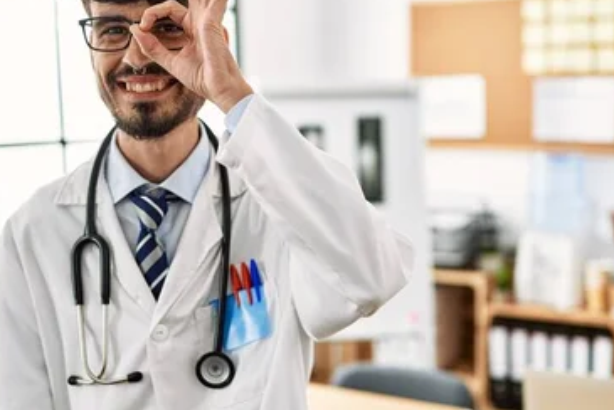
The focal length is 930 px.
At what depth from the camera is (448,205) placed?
433 centimetres

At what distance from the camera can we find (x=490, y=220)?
4.10 meters

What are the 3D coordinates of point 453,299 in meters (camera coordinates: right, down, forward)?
(0.67, 0.44, 4.23)

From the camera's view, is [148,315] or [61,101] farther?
[61,101]

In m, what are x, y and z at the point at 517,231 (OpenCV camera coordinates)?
(0.94, 0.12, 4.12)

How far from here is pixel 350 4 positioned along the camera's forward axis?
180 inches

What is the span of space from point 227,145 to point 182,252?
0.26 meters

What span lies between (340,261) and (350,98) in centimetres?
262

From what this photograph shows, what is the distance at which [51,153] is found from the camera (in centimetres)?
332

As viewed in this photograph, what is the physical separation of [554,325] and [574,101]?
0.96m

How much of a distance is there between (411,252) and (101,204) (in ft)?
1.56

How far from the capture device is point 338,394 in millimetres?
2843

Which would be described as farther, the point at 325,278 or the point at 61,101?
the point at 61,101

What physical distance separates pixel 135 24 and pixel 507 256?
3016mm

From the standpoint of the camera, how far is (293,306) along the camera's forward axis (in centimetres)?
132

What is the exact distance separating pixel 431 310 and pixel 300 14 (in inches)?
64.6

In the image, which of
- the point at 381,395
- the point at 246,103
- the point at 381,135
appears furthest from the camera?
the point at 381,135

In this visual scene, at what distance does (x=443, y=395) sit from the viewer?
282 centimetres

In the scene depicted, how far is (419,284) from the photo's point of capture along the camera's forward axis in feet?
12.1

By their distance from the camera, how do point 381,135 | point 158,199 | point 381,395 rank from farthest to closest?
1. point 381,135
2. point 381,395
3. point 158,199

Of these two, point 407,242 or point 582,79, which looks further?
point 582,79

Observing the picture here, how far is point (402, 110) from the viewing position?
3696mm

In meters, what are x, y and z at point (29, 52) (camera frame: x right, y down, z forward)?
(-0.93, -0.51, 3.19)
